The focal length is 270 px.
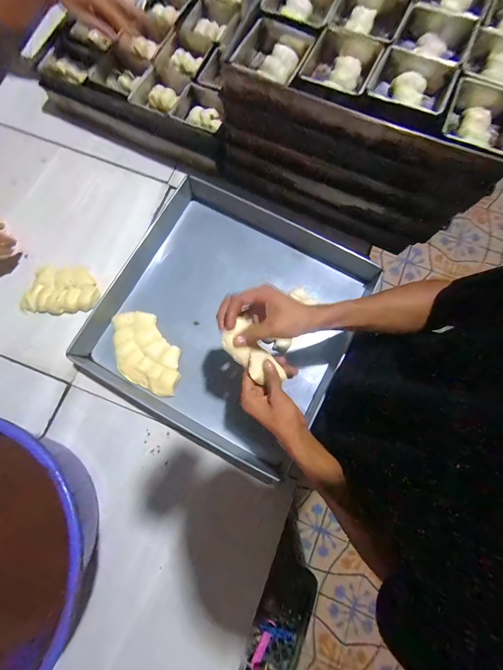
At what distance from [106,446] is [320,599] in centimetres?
140.9

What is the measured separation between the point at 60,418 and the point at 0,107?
2.533 ft

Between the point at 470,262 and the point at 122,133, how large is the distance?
74.69 inches

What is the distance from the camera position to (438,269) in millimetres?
1605

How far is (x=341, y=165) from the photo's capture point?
46.9 centimetres

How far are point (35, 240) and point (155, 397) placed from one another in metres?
0.461

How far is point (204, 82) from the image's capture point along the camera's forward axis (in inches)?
22.06

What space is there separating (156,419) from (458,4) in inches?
35.75

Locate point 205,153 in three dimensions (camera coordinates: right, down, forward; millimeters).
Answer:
(-103, -400, 587)

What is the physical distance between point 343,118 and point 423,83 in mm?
148

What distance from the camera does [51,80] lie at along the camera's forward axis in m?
0.561

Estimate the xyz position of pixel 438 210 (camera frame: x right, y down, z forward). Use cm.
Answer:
(34.1, -22.7, 48.4)

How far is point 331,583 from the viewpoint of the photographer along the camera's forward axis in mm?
1254

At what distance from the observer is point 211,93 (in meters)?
0.557

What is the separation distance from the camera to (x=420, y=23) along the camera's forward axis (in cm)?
45.7

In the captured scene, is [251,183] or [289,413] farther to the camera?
[251,183]

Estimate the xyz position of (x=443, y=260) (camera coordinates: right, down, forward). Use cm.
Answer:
(115.0, -44.5, 159.2)

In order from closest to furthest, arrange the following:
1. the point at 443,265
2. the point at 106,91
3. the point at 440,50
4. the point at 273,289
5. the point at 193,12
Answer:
the point at 273,289 < the point at 440,50 < the point at 106,91 < the point at 193,12 < the point at 443,265

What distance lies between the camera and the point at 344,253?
554 mm

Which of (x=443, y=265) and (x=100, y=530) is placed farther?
(x=443, y=265)

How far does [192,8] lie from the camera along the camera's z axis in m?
0.629

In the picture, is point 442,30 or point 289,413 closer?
point 289,413

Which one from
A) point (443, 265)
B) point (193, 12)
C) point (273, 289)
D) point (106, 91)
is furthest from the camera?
point (443, 265)
